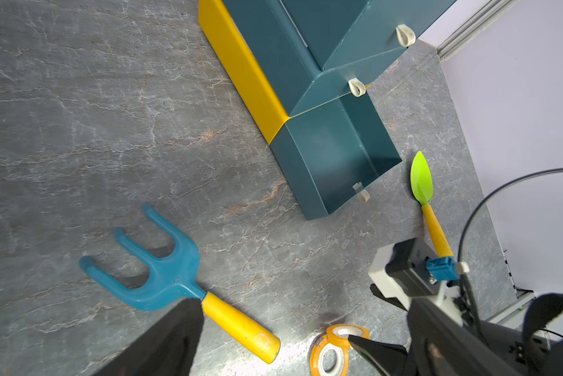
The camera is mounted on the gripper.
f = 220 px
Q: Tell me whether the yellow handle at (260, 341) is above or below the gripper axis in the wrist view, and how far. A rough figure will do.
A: 161 millimetres down in the wrist view.
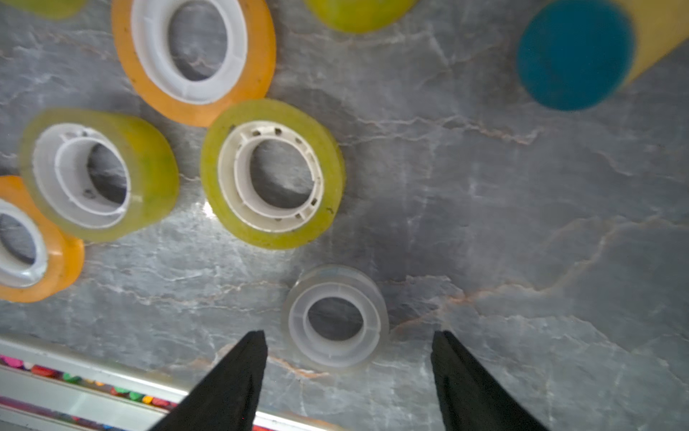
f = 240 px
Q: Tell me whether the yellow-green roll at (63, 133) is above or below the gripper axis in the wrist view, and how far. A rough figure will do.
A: 72 millimetres up in the wrist view.
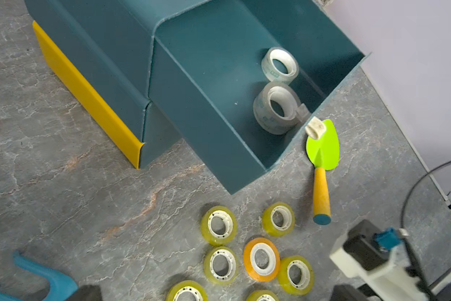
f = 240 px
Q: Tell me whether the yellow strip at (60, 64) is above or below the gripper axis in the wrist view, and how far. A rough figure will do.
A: 50 millimetres up in the wrist view.
